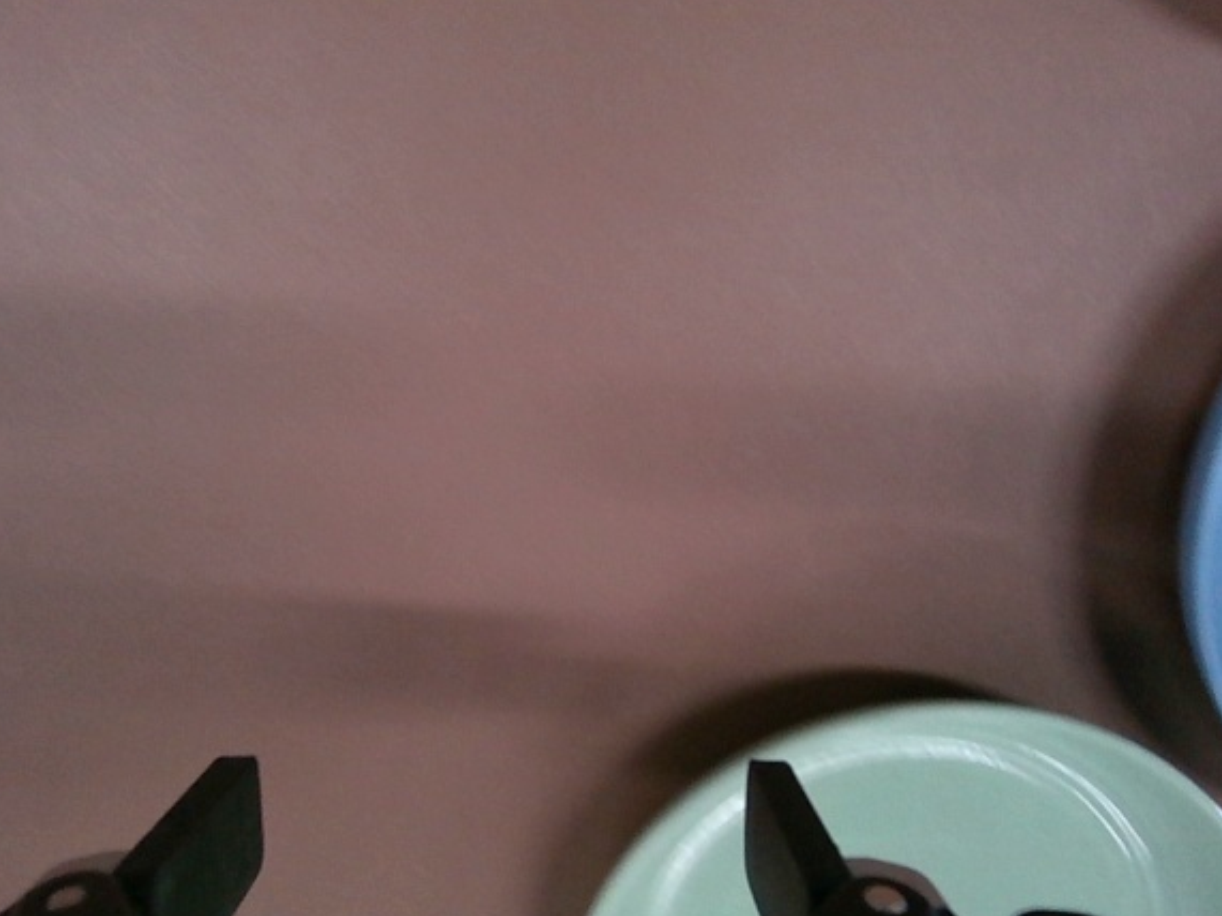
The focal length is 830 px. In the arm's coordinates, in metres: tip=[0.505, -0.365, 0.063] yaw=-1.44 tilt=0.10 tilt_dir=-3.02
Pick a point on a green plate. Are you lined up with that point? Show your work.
Green plate: at (1026, 810)
Spot straight below the gripper: (518, 665)
Gap right in the picture ≈ 0.145 m
Gap up in the picture ≈ -0.045 m
Picture right, in the arm's axes = (cos(yaw), sin(yaw)) = (cos(-1.44), sin(-1.44)) = (0.130, -0.991)
Picture up, in the arm's axes = (-sin(yaw), cos(yaw)) = (0.991, 0.130)
Move = gap right × picture right + gap up × picture up = 0.145 × (0.130, -0.991) + (-0.045) × (0.991, 0.130) = (-0.026, -0.150) m
New position = tip + move = (0.505, -0.365) + (-0.026, -0.150) = (0.479, -0.515) m
Distance to move = √((-0.026)² + (-0.150)²) = 0.152 m
Lined up (within 0.02 m)? 0.152 ≥ 0.02, so no
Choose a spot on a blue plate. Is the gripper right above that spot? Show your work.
Blue plate: at (1201, 606)
Spot straight below the gripper: (518, 665)
Gap right in the picture ≈ 0.169 m
Gap up in the picture ≈ 0.023 m
Picture right, in the arm's axes = (cos(yaw), sin(yaw)) = (cos(-1.44), sin(-1.44)) = (0.130, -0.991)
Picture up, in the arm's axes = (-sin(yaw), cos(yaw)) = (0.991, 0.130)
Move = gap right × picture right + gap up × picture up = 0.169 × (0.130, -0.991) + 0.023 × (0.991, 0.130) = (0.045, -0.164) m
New position = tip + move = (0.505, -0.365) + (0.045, -0.164) = (0.550, -0.529) m
Distance to move = √(0.045² + (-0.164)²) = 0.170 m
Lined up (within 0.02 m)? 0.170 ≥ 0.02, so no
